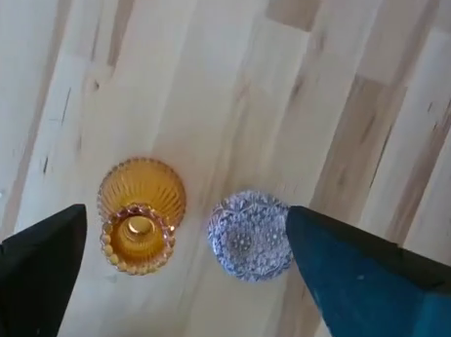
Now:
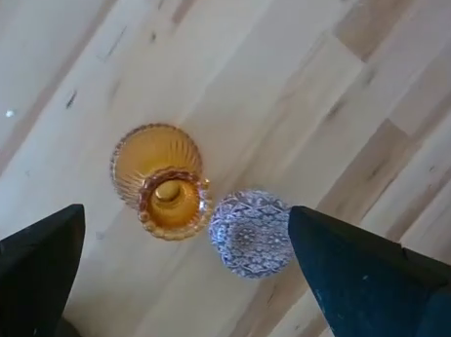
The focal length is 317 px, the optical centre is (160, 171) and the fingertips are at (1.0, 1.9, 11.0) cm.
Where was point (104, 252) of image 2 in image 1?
[123, 294]
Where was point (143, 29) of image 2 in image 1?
[86, 83]
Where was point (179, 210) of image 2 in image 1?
[150, 242]
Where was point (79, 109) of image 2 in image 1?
[54, 171]
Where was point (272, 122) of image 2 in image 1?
[237, 121]
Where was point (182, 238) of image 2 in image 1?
[157, 269]
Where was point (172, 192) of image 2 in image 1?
[146, 226]
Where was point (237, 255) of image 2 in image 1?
[240, 263]
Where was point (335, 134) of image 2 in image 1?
[307, 111]
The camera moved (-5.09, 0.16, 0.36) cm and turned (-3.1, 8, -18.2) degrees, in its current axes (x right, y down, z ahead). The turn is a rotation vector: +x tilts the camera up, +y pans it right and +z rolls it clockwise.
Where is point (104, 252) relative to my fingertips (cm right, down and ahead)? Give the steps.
Same point in image 1: (123, 294)
Lens distortion: small
Corrected for the turn = (123, 294) rotated by (3.1, -8, 18.2) degrees = (44, 254)
Shift in x = 44 - 104 = -60 px
Pixels from centre = 44 - 160 = -116 px
Depth = (focal length * move right - pixels from centre * move ahead) / shift = (317 * (-5.09) - (-116) * 0.36) / (-60) = (-1613.53 - (-41.76)) / (-60) = -1571.77 / (-60) = 26.2 cm
Right of the camera = (x - centre x) * depth / focal length = (104 - 160) * 26.2 / 317 = -4.6 cm
Down from the camera = (y - centre y) * depth / focal length = (252 - 171) * 26.2 / 317 = 6.7 cm
From the fingertips = (right, down, depth) - fingertips = (-4.6, 6.7, 26.2) - (1.0, 1.9, 11.0) = (-5.6, 4.8, 15.2) cm
Between the fingers? no
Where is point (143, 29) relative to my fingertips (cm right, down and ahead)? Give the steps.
Same point in image 1: (86, 83)
Lens distortion: small
Corrected for the turn = (86, 83) rotated by (3.1, -8, 18.2) degrees = (73, 34)
Shift in x = 73 - 143 = -70 px
Pixels from centre = 73 - 160 = -87 px
Depth = (focal length * move right - pixels from centre * move ahead) / shift = (317 * (-5.09) - (-87) * 0.36) / (-70) = (-1613.53 - (-31.32)) / (-70) = -1582.21 / (-70) = 22.6 cm
Right of the camera = (x - centre x) * depth / focal length = (143 - 160) * 22.6 / 317 = -1.2 cm
Down from the camera = (y - centre y) * depth / focal length = (29 - 171) * 22.6 / 317 = -10.1 cm
From the fingertips = (right, down, depth) - fingertips = (-1.2, -10.1, 22.6) - (1.0, 1.9, 11.0) = (-2.2, -12.0, 11.6) cm
Between the fingers? no
